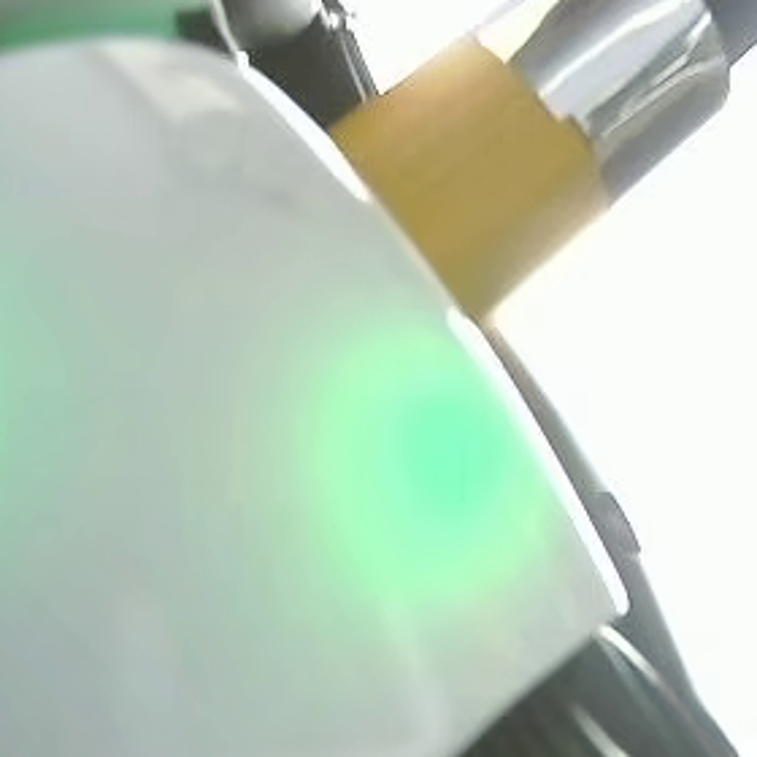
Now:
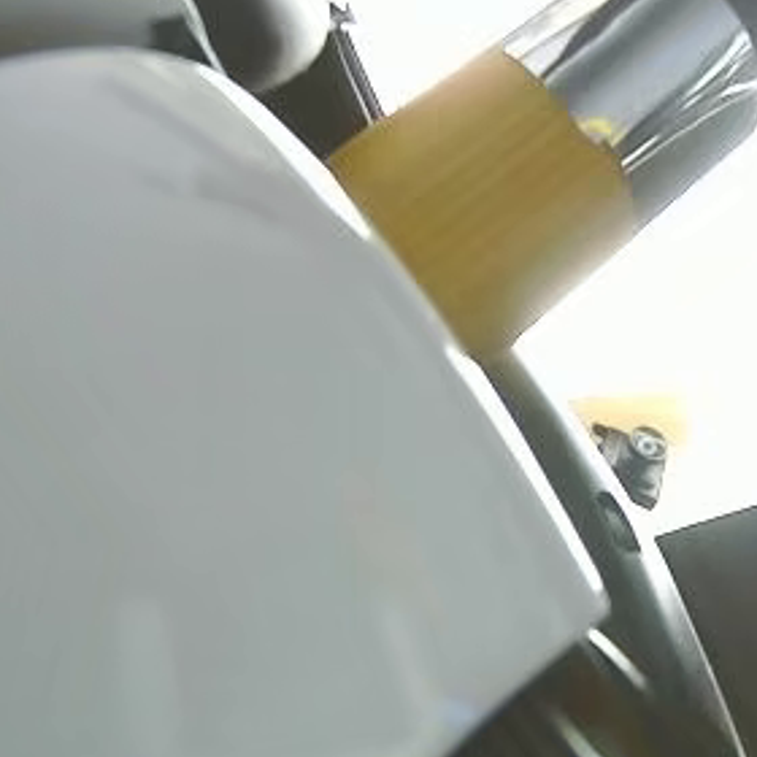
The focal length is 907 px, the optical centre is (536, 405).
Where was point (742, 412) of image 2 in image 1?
out of view
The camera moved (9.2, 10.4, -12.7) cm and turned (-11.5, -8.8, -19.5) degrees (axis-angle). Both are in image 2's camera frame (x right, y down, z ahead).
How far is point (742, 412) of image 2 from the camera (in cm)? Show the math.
Same point in image 1: out of view, so can't triangulate
Depth by eye ≈ 70.5 cm
